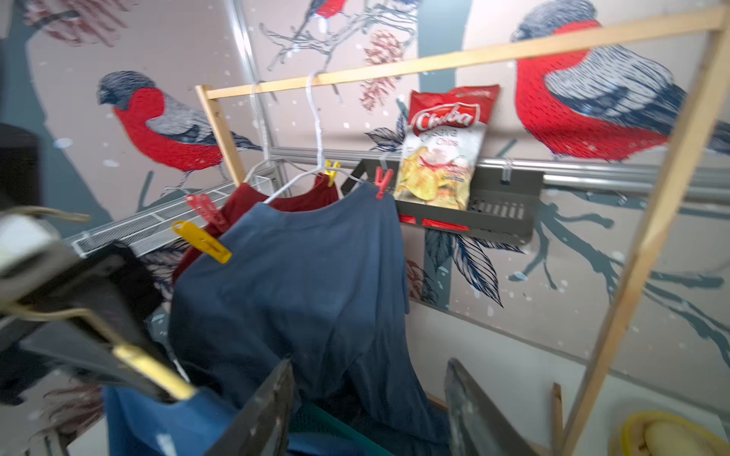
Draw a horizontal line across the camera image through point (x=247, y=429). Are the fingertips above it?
Yes.

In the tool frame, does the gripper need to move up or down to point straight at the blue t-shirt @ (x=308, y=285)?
Down.

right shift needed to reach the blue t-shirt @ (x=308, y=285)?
No.

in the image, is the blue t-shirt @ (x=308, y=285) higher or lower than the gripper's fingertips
Higher.

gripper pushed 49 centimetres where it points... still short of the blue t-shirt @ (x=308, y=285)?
No.

